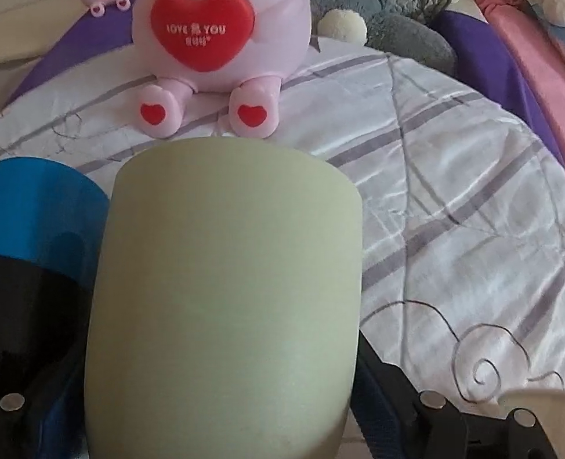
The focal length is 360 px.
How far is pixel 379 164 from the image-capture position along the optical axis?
18.9 cm

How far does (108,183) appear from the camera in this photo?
176 mm

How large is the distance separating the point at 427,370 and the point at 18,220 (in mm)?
169

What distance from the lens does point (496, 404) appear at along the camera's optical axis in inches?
5.00

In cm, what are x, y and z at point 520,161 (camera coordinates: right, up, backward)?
(15.9, 4.4, -19.6)

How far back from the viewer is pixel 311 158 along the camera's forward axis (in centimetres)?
8.9

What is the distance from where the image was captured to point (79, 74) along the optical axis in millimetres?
229

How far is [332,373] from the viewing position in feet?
0.265

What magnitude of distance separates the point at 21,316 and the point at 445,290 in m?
0.170

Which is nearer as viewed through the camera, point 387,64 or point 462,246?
point 462,246

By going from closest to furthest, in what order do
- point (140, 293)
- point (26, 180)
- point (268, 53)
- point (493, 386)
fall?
point (140, 293)
point (26, 180)
point (493, 386)
point (268, 53)

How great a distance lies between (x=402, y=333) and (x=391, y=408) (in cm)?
7.2

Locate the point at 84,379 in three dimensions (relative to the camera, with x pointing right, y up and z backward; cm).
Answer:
(-5.3, -4.2, -8.2)

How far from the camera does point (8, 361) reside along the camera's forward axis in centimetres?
7.8

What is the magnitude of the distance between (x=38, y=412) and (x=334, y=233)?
8.4cm

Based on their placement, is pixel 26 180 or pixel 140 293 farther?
pixel 26 180

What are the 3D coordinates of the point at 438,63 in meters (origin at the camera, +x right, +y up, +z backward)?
(0.287, 0.288, -0.545)

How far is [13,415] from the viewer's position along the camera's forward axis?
0.056 metres

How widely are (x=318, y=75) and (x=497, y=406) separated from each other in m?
0.218

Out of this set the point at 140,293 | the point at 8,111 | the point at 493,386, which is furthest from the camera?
the point at 8,111

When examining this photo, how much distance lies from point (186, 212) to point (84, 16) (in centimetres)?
76.3

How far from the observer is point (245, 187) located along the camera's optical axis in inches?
3.10

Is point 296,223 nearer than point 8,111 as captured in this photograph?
Yes
